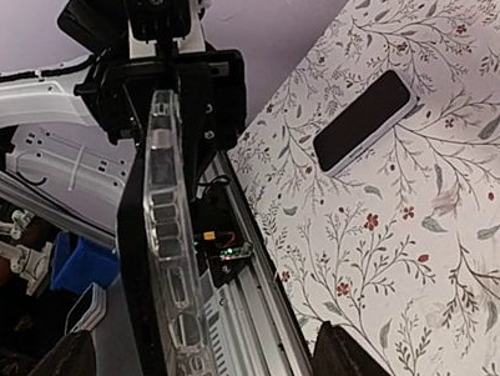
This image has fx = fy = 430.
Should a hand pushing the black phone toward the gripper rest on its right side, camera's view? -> Yes
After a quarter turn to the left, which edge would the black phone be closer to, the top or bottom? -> Top
